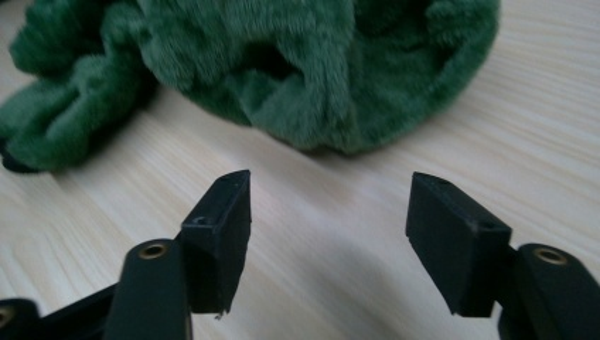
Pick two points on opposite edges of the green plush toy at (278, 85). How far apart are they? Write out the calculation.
Real size ≈ 24.5 cm
Edges: (30, 85), (464, 85)
Size in the image = 464 - 30 = 434 px
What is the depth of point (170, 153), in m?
0.168
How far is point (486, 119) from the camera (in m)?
0.164
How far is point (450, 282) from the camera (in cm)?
7.6
